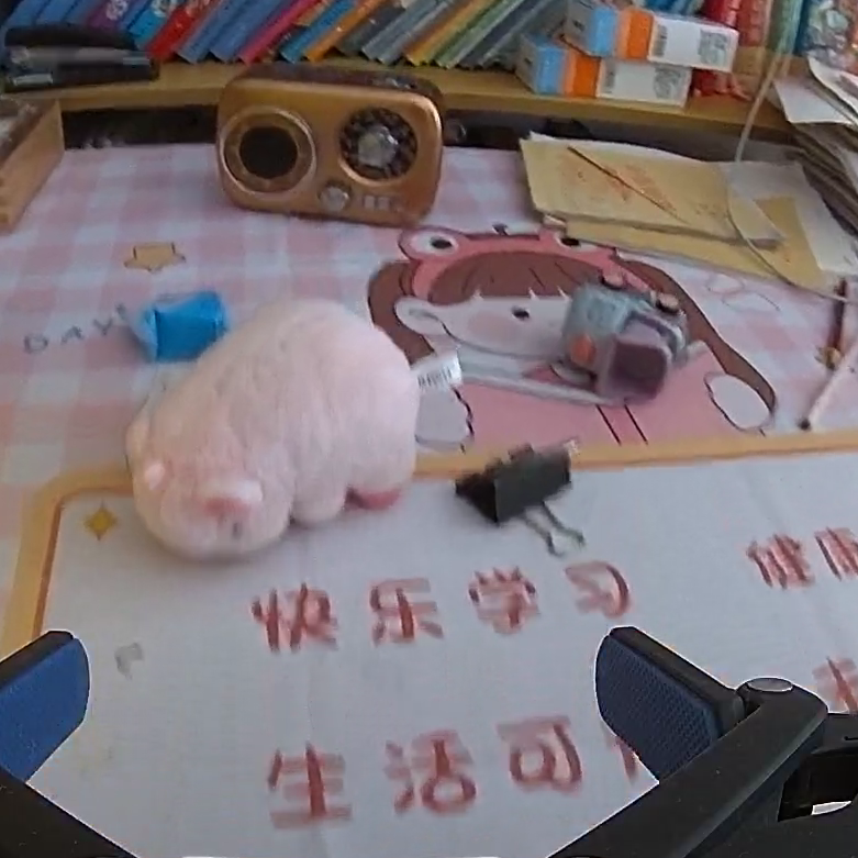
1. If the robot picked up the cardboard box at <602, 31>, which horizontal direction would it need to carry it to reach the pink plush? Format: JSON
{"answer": "left"}
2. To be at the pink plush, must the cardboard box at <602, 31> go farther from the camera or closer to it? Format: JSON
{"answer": "closer"}
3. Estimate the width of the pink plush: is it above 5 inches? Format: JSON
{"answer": false}
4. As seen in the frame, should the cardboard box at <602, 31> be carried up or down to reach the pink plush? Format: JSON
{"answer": "down"}
